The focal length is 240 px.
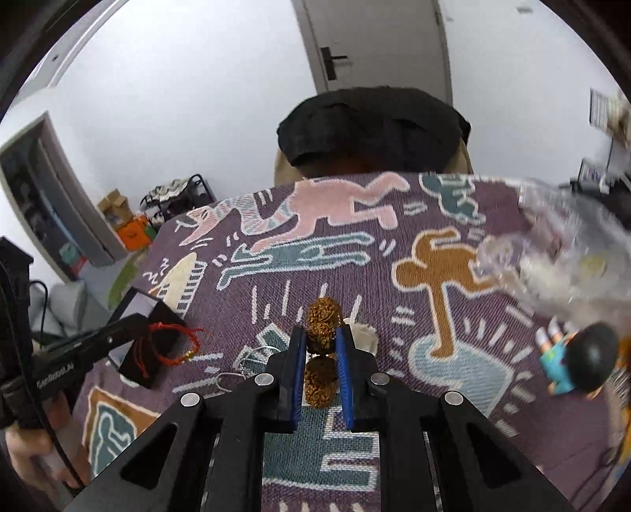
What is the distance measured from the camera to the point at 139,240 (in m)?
2.05

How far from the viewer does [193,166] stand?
1616 millimetres

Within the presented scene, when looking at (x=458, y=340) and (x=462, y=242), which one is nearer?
(x=458, y=340)

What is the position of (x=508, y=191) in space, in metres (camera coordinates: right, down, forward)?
(0.350, -0.148, 0.331)

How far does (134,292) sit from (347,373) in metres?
0.38

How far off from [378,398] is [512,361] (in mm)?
210

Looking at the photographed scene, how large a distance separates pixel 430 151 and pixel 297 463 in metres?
0.59

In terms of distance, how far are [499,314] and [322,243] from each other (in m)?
0.26

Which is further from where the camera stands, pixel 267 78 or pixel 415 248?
pixel 267 78

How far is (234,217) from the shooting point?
45.9 centimetres

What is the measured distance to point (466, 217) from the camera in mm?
326

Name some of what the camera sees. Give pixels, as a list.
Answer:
- small doll (580, 358)
- thin red cord bracelet (173, 344)

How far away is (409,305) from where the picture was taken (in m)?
0.25

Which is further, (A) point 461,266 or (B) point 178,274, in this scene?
(B) point 178,274

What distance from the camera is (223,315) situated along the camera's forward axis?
0.30 metres

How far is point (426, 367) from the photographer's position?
0.668 ft

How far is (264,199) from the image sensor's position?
443 mm

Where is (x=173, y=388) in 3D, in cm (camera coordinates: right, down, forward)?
(-18.2, 14.6, 23.8)
